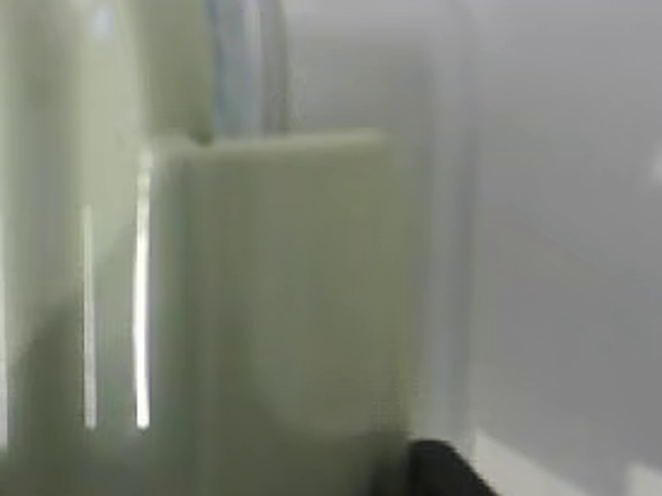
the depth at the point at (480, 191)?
Approx. 14.3 cm.
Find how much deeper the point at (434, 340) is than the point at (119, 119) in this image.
Approx. 6.0 cm.
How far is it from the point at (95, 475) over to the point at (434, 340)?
Approx. 6.3 cm.
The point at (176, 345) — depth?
Approx. 9.2 cm.
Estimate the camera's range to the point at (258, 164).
Approx. 9.0 cm.
